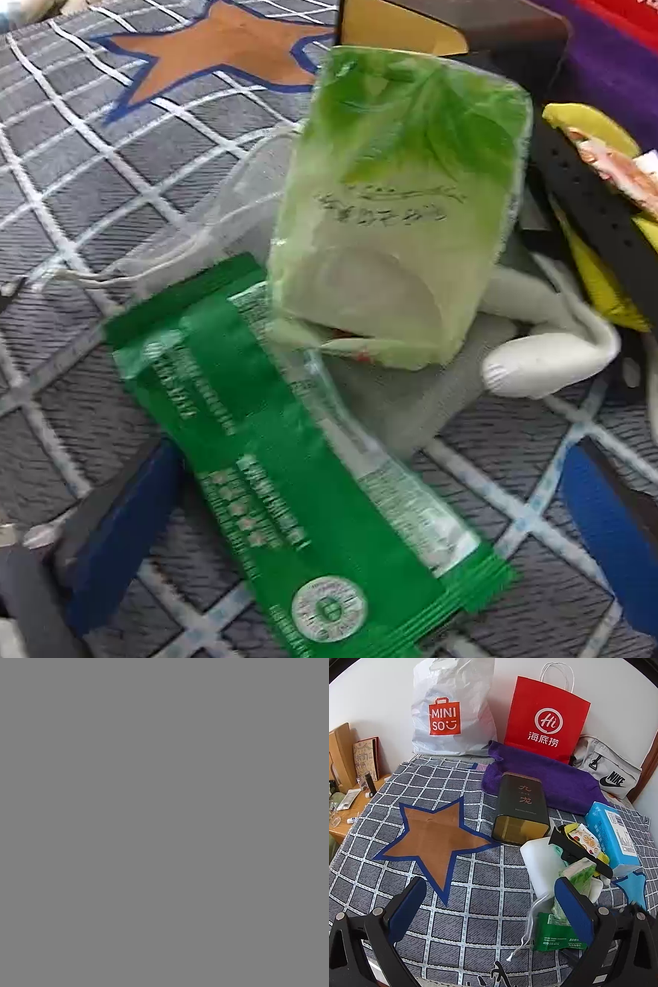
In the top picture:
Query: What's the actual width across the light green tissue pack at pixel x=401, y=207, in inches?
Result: It's about 2.3 inches across.
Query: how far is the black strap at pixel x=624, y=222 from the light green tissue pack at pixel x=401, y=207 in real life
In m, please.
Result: It's about 0.068 metres.
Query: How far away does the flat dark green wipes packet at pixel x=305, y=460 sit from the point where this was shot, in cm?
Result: Approximately 10.7 centimetres.
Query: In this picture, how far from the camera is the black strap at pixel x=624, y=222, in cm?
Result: I'd estimate 11.9 centimetres.
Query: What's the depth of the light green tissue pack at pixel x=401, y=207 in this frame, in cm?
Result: Roughly 11.2 centimetres.
